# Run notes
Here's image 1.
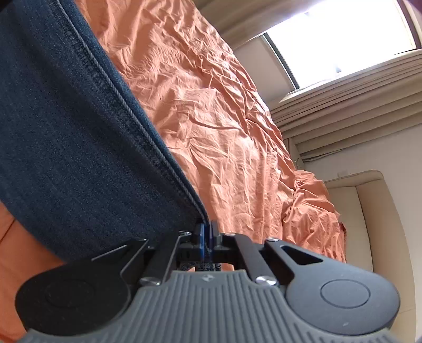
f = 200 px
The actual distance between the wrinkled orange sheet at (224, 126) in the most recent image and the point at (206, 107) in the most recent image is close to 8 centimeters.
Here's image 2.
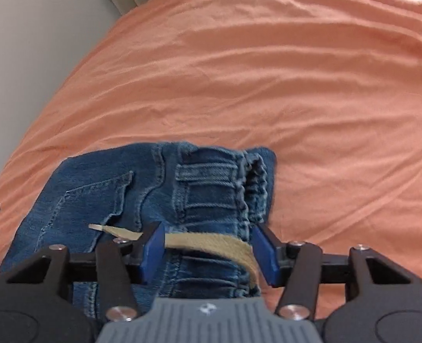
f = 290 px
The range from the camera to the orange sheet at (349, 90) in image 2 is 27 centimeters.
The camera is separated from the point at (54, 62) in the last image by 122 centimeters.
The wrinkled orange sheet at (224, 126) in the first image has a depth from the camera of 53 centimeters.
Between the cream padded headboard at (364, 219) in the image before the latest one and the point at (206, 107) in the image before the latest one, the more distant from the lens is the cream padded headboard at (364, 219) in the image before the latest one.
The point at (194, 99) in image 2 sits 38 centimeters from the camera.
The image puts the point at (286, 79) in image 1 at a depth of 141 centimeters.
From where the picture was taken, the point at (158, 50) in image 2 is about 54 centimeters away.
